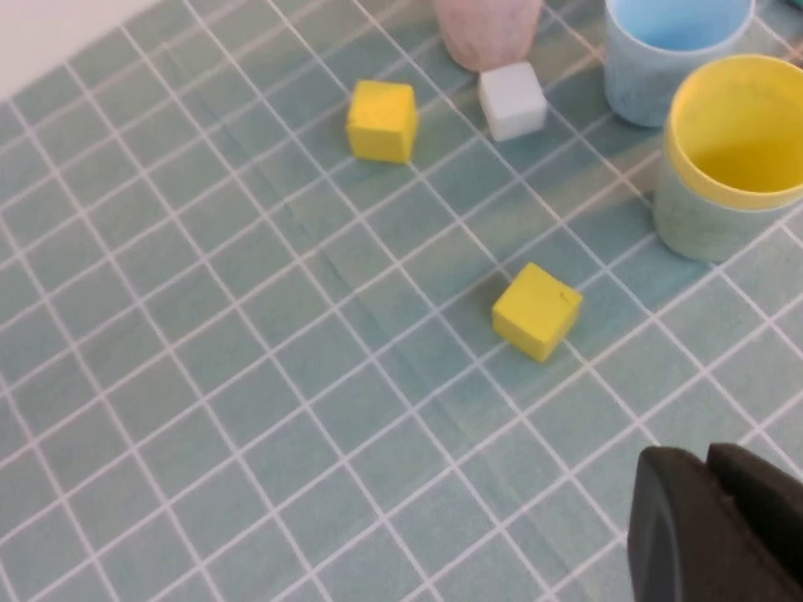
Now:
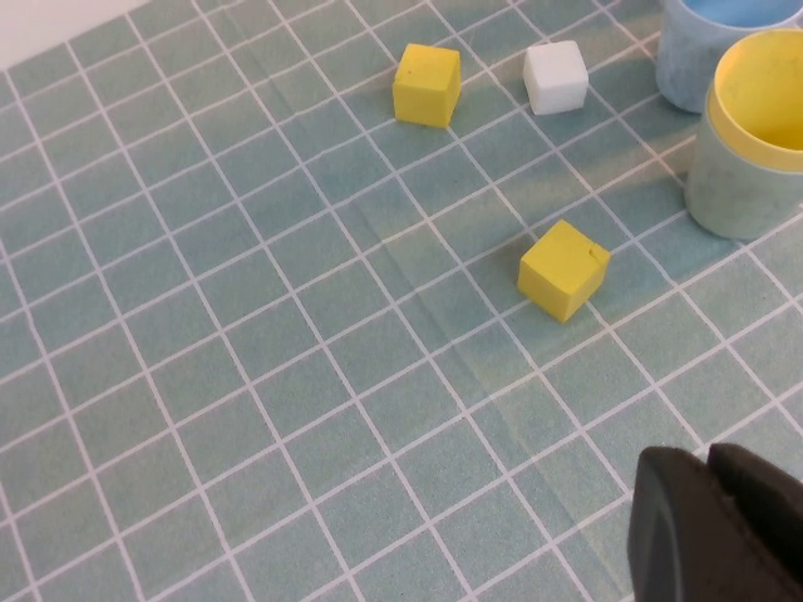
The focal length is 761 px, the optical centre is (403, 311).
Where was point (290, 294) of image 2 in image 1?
[268, 354]
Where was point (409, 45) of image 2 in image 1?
[360, 82]
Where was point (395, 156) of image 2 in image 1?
[358, 197]
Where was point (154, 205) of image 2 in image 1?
[121, 270]
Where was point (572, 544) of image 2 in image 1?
[569, 592]
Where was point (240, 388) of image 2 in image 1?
[228, 457]
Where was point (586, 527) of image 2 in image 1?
[581, 574]
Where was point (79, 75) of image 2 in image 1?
[27, 136]
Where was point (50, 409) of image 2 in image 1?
[44, 495]
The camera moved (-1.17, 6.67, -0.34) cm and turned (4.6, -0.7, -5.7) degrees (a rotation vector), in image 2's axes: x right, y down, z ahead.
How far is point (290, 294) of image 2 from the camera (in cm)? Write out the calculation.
Match in image 1: (268, 354)
Lens distortion: small
Corrected for the turn = (268, 354) rotated by (-4.6, 0.7, 5.7) degrees = (270, 402)
Parallax in y = 402 − 294 = 108 px
Pixels from centre = 402 − 311 = 91 px
Depth = (focal length × move down − pixels from centre × move ahead) / parallax = (761 × 6.67 − 91 × (-0.34)) / 108 = (5075.87 − (-30.94)) / 108 = 5106.81 / 108 = 47.3 cm
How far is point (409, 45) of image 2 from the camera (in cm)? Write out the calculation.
Match in image 1: (360, 82)
Lens distortion: small
Corrected for the turn = (360, 82) rotated by (-4.6, 0.7, 5.7) degrees = (390, 145)
Parallax in y = 145 − 45 = 100 px
Pixels from centre = 145 − 311 = -166 px
Depth = (focal length × move down − pixels from centre × move ahead) / parallax = (761 × 6.67 − (-166) × (-0.34)) / 100 = (5075.87 − 56.44) / 100 = 5019.43 / 100 = 50.2 cm
